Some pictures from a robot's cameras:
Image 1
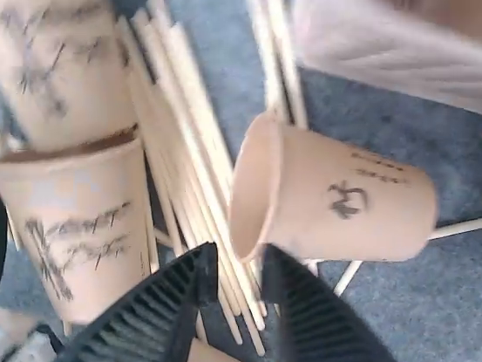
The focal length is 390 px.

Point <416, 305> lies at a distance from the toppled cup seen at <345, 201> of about 13.6 cm.
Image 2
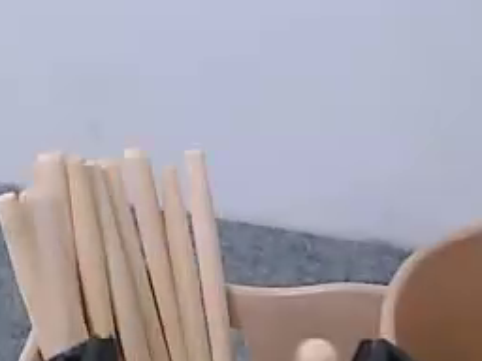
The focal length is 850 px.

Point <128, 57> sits 43.2 cm from the camera.
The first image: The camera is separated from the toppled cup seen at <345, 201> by 16.3 cm.
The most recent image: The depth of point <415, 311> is 16.1 cm.
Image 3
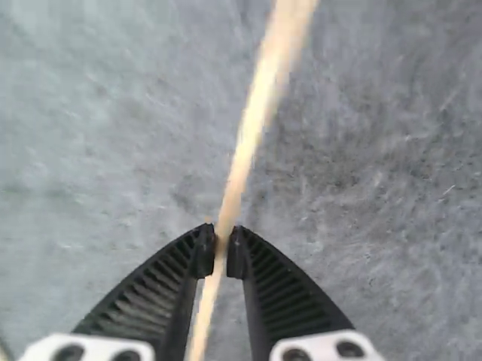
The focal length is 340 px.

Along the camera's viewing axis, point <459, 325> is 16.6 cm out.
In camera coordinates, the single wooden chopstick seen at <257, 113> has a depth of 14.0 cm.
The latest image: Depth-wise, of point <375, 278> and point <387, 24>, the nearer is point <387, 24>.
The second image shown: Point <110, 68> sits 43.7 cm from the camera.
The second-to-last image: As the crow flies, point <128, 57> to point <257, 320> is 26.3 cm.
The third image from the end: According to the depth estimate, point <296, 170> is 15.2 cm from the camera.
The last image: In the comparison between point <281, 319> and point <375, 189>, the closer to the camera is point <281, 319>.
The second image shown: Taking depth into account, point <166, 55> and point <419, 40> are 12.2 cm apart.
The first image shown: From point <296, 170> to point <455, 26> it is 13.7 cm.
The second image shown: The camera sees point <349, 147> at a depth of 43.4 cm.
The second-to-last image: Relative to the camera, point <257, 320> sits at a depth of 19.4 cm.
